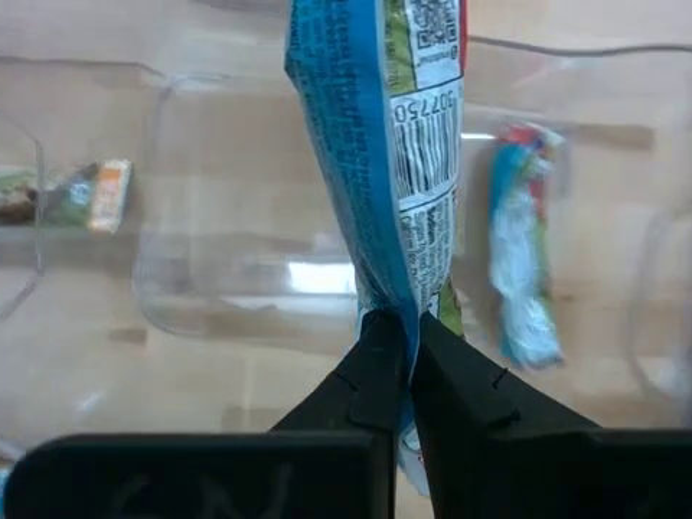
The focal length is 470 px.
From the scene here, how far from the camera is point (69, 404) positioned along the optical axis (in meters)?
0.283

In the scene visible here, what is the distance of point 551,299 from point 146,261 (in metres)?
0.228

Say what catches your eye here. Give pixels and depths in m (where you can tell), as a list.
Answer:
- clear bin (201, 216)
- blue bar (385, 160): 0.082 m

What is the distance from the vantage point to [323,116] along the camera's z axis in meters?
0.081

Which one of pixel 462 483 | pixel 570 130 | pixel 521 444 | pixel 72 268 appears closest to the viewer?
pixel 521 444

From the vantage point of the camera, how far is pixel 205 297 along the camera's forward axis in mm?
269

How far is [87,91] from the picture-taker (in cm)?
25.0

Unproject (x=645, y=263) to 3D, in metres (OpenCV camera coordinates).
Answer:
(0.169, 0.002, 0.256)

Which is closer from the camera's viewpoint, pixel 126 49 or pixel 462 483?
pixel 462 483

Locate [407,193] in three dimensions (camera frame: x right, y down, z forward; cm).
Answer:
(1.1, -1.2, 8.6)

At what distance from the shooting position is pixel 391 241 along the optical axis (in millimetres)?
89

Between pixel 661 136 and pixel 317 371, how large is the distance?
0.752 ft

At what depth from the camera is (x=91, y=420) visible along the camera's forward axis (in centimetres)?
28.5

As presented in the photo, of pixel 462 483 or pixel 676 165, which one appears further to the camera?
pixel 676 165

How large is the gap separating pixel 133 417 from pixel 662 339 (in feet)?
1.027

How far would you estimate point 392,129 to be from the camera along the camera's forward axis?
0.265ft

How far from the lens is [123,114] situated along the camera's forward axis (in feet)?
0.827

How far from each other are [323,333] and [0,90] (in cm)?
21.3
